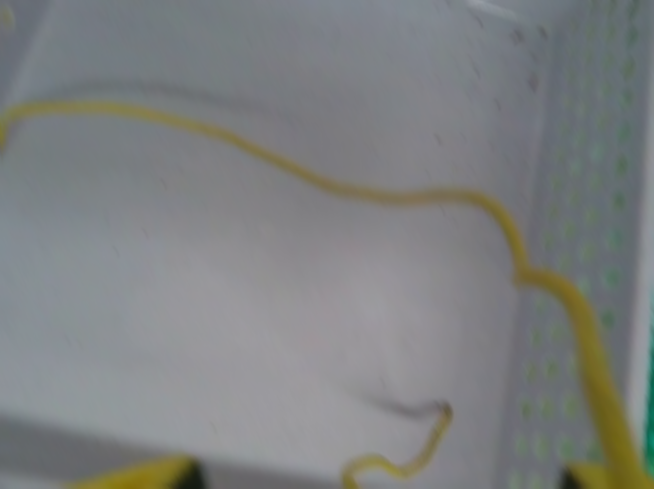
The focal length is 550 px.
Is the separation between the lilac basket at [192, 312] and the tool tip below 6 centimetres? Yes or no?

No

